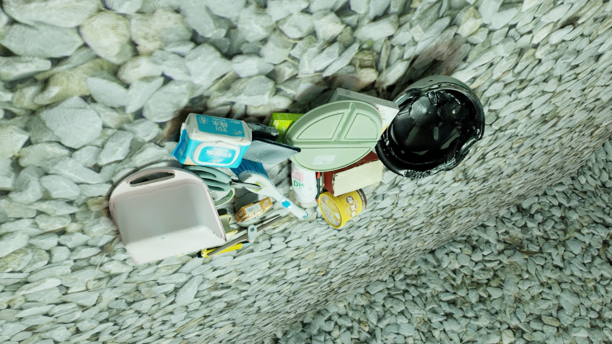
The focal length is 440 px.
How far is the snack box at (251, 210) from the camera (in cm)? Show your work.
Edge pixels: (234, 217), (272, 202)
Real size across the line of sight: about 10.8 cm
Size in the image = sqrt((272 - 234)^2 + (217 - 202)^2) = 41 px
Distance = focal length * real size / size in the image = 440 * 10.8 / 41 = 115.9 cm
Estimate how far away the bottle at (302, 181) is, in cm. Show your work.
Edge pixels: (292, 161), (314, 206)
Real size across the line of sight: about 12.8 cm
Size in the image = sqrt((314 - 292)^2 + (206 - 161)^2) = 50 px
Distance = focal length * real size / size in the image = 440 * 12.8 / 50 = 112.6 cm
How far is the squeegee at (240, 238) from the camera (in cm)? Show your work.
Edge pixels: (206, 255), (282, 217)
Real size across the line of sight: about 23.3 cm
Size in the image = sqrt((282 - 206)^2 + (255 - 217)^2) = 85 px
Distance = focal length * real size / size in the image = 440 * 23.3 / 85 = 120.6 cm
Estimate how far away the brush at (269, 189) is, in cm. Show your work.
Edge pixels: (243, 159), (300, 219)
Real size across the line of sight: about 20.2 cm
Size in the image = sqrt((300 - 243)^2 + (219 - 159)^2) = 83 px
Distance = focal length * real size / size in the image = 440 * 20.2 / 83 = 107.1 cm
